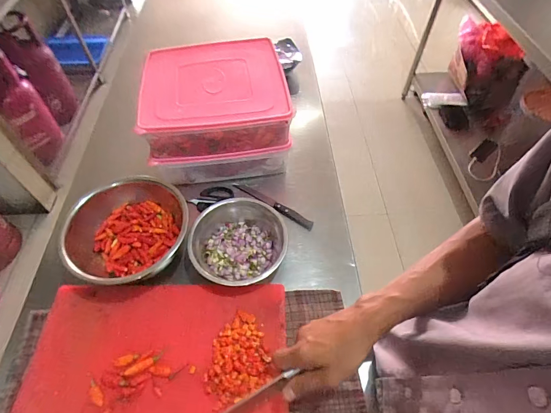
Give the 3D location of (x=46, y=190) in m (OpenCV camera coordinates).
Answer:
(-1.160, -0.080, 1.682)

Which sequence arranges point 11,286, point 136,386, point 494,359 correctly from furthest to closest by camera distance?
point 11,286
point 136,386
point 494,359

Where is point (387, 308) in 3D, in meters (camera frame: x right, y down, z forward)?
(0.138, 0.125, 0.407)

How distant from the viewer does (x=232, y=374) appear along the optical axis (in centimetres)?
48.9

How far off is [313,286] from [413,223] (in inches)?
61.30

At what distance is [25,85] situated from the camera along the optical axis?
1655 millimetres

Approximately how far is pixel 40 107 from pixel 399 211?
6.419 ft

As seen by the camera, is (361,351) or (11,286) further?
(11,286)

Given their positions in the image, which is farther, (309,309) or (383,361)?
(309,309)

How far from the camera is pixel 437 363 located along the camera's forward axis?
0.339 metres

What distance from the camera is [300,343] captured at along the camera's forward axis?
42.3 centimetres

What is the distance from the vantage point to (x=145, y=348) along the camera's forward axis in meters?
0.512

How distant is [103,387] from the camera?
48.0 cm

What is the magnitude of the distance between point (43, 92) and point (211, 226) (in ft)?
6.773

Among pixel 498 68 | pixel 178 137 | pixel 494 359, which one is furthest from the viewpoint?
pixel 498 68

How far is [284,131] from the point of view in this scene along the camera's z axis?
65.7 centimetres

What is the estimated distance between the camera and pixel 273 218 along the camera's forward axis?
64.8 cm

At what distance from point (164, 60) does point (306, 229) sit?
48.2 cm

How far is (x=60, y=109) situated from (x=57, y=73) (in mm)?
251

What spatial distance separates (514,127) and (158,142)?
179.9 centimetres

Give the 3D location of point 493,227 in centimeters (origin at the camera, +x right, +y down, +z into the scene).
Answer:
(25.9, 2.5, 39.3)

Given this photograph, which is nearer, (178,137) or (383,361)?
(383,361)

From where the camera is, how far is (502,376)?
0.244 m
